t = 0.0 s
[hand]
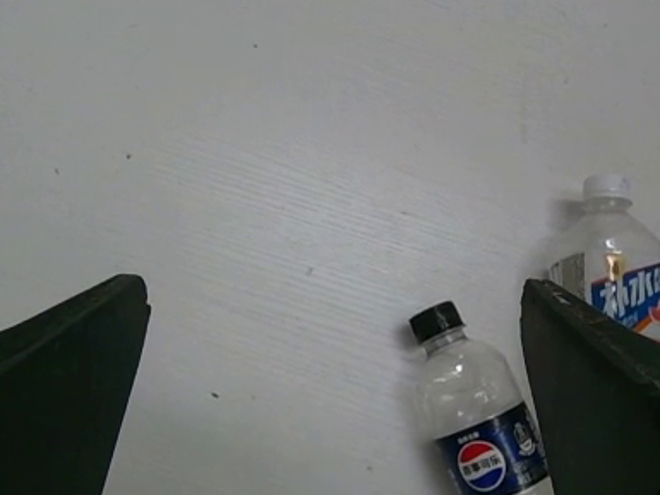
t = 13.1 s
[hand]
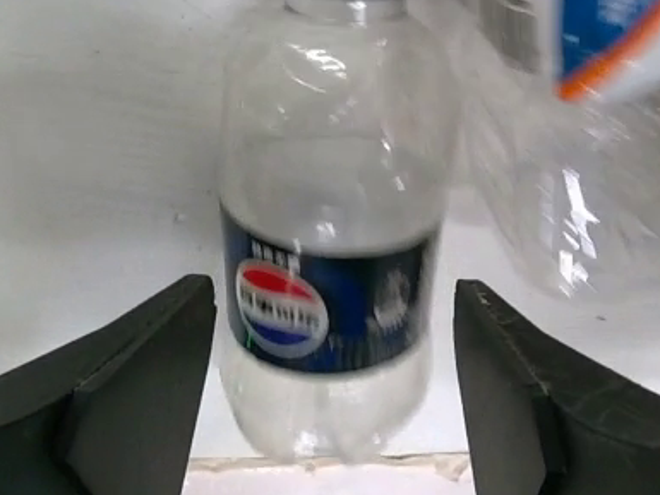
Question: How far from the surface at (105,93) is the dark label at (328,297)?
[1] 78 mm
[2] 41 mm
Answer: [1]

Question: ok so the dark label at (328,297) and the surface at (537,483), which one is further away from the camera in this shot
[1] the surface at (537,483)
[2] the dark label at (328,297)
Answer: [2]

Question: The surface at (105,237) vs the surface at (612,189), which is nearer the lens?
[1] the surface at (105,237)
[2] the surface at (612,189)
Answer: [2]

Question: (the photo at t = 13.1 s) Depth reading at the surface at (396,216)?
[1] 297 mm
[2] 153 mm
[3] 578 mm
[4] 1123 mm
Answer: [2]

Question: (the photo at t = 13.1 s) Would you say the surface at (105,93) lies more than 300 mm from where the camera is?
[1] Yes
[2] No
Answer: [2]

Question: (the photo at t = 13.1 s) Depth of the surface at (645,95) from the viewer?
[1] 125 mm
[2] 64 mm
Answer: [1]

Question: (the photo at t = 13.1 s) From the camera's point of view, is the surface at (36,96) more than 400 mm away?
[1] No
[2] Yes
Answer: [1]

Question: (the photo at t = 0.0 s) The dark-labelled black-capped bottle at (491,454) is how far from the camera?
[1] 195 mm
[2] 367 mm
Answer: [2]

